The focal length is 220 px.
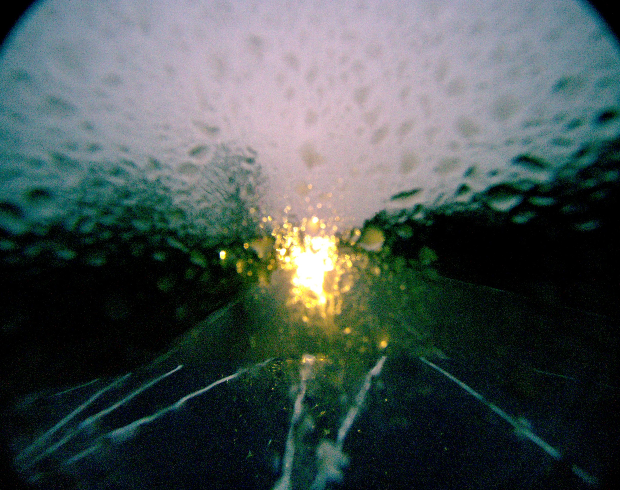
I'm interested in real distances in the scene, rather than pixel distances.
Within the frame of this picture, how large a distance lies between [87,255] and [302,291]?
2164 inches

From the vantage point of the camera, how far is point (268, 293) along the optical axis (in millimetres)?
7561

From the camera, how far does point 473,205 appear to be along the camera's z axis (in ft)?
48.6

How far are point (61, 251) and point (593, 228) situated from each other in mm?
61821

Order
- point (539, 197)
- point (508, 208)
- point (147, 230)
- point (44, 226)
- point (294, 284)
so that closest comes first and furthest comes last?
1. point (294, 284)
2. point (539, 197)
3. point (508, 208)
4. point (44, 226)
5. point (147, 230)

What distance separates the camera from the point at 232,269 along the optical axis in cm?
1645

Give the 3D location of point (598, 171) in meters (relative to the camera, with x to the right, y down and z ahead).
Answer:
(12.04, -3.18, 9.13)

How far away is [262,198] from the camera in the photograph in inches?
1238

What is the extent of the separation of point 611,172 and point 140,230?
5936 cm

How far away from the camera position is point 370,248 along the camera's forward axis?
124 ft

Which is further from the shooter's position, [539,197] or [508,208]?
[508,208]

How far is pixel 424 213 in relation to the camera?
92.9 ft

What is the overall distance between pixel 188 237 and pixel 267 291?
224 ft

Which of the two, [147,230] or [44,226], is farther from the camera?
[147,230]

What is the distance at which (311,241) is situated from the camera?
70.9 feet

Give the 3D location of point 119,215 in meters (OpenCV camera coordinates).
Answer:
(-16.68, -2.81, 18.96)

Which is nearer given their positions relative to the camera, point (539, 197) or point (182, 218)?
point (539, 197)

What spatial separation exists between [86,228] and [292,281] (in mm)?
53971

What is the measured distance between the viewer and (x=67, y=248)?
38.6 m

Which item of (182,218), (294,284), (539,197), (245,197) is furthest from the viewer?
(182,218)

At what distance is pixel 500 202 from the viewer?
39.7 ft

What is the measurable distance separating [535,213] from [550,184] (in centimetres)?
207

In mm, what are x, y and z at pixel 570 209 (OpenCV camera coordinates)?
(10608, -1550, 8905)
